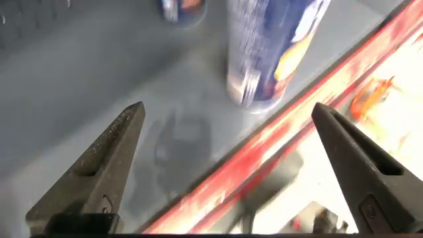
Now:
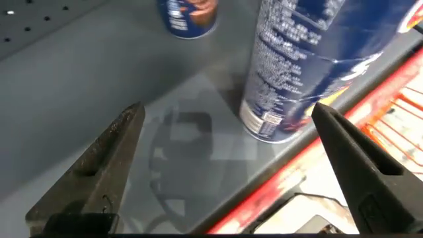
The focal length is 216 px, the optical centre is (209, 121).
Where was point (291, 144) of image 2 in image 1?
[274, 113]
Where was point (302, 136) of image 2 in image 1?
[283, 105]
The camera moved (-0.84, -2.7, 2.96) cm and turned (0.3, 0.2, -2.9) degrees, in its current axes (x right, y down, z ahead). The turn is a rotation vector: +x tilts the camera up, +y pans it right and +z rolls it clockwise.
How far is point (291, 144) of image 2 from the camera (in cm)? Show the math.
In image 1: (274, 113)
Lens distortion: small
With the camera's turn undone = (274, 113) rotated by (-0.3, -0.2, 2.9) degrees = (273, 117)
Disparity in y = 117 - 144 = -27 px
Pixels from centre = 117 - 121 = -4 px
Depth = (focal length * move down - pixels from centre * move ahead) / disparity = (216 * (-2.7) - (-4) * 2.96) / (-27) = (-583.2 - (-11.84)) / (-27) = -571.36 / (-27) = 21.2 cm
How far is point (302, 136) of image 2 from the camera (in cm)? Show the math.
In image 1: (283, 105)
Lens distortion: small
With the camera's turn undone = (283, 105) rotated by (-0.3, -0.2, 2.9) degrees = (283, 110)
Disparity in y = 110 - 136 = -26 px
Pixels from centre = 110 - 121 = -11 px
Depth = (focal length * move down - pixels from centre * move ahead) / disparity = (216 * (-2.7) - (-11) * 2.96) / (-26) = (-583.2 - (-32.56)) / (-26) = -550.64 / (-26) = 21.2 cm
